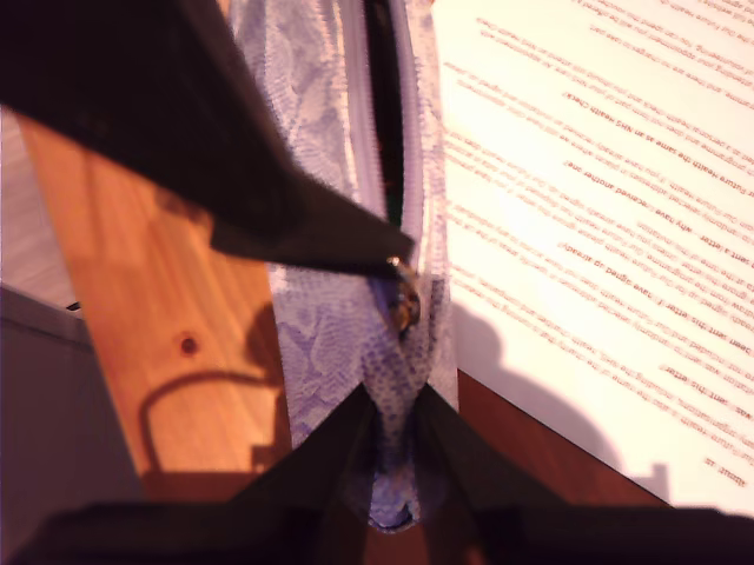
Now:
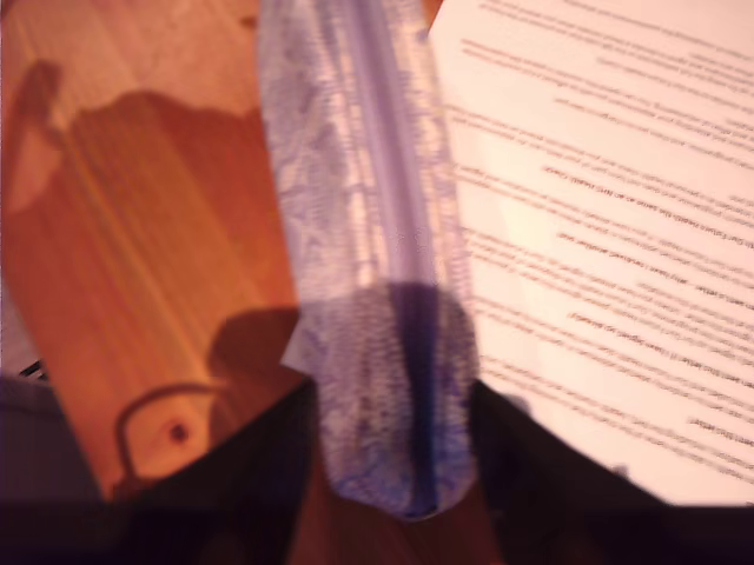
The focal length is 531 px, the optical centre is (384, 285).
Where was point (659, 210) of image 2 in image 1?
[678, 153]
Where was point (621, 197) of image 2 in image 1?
[641, 134]
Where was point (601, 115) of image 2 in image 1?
[636, 48]
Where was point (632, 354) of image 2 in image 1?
[616, 293]
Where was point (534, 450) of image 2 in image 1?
on the gripper
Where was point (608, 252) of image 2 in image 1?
[614, 188]
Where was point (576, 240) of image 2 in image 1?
[583, 171]
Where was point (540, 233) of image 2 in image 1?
[546, 159]
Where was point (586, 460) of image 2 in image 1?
on the gripper
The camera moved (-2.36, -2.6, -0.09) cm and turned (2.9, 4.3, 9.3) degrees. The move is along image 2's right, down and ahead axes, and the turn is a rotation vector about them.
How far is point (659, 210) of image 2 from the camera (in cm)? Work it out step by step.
Same point in image 1: (678, 153)
Lens distortion: small
Without the rotation = (678, 153) rotated by (-2.9, -4.3, -9.3) degrees = (603, 145)
Disparity in y = 145 - 210 = -65 px
Pixels from centre = 145 - 285 = -140 px
Depth = (focal length × move down - pixels from centre × move ahead) / disparity = (531 × (-2.6) - (-140) × (-0.09)) / (-65) = (-1380.6 - 12.6) / (-65) = -1393.2 / (-65) = 21.4 cm
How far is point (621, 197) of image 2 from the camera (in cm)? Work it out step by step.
Same point in image 1: (641, 134)
Lens distortion: small
Without the rotation = (641, 134) rotated by (-2.9, -4.3, -9.3) degrees = (566, 132)
Disparity in y = 132 - 197 = -65 px
Pixels from centre = 132 - 285 = -153 px
Depth = (focal length × move down - pixels from centre × move ahead) / disparity = (531 × (-2.6) - (-153) × (-0.09)) / (-65) = (-1380.6 - 13.77) / (-65) = -1394.37 / (-65) = 21.5 cm
